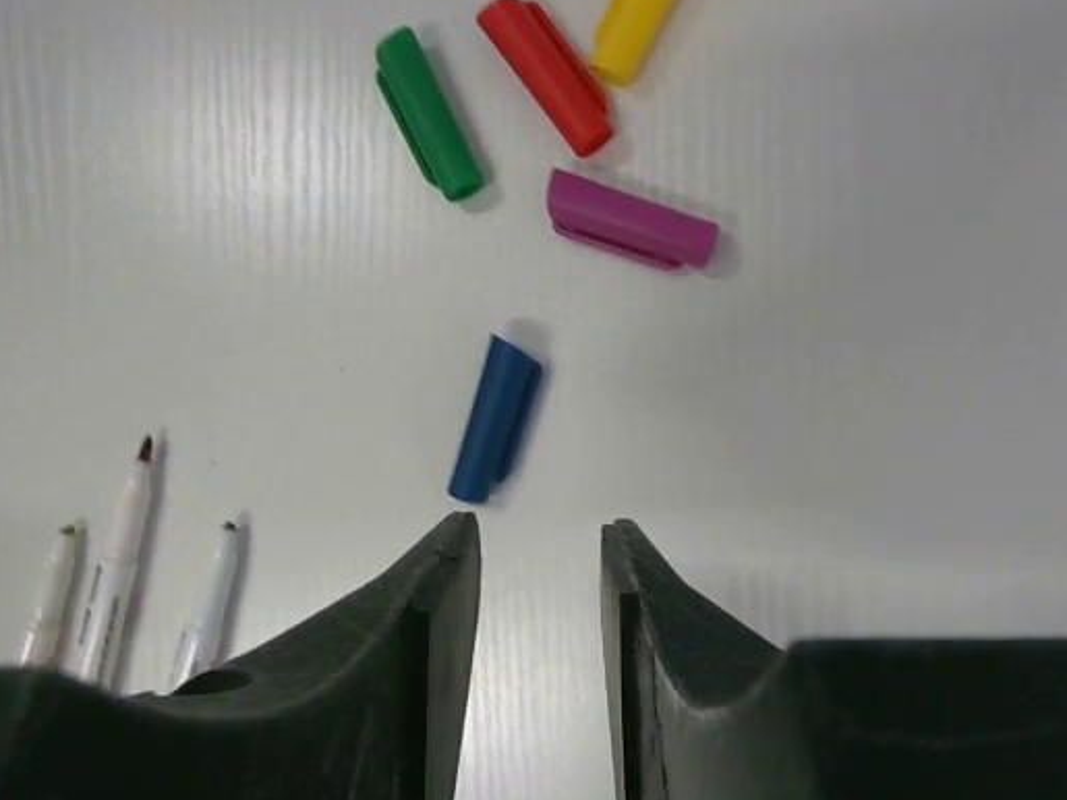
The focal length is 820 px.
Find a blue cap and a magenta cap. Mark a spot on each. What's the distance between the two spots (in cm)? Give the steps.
Blue cap: at (510, 374), depth: about 19.9 cm
Magenta cap: at (608, 218), depth: about 19.1 cm
Offset in the image plane: about 4.3 cm
Depth offset = 19.9 - 19.1 = 0.8 cm
Straight-line distance = sqrt(offset in the image plane^2 + depth offset^2) = sqrt(4.3^2 + 0.8^2) = 4.4 cm
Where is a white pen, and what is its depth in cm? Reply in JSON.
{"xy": [197, 647], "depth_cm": 22.4}
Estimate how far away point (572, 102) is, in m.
0.191
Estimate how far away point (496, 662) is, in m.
0.214
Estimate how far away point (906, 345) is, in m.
0.190
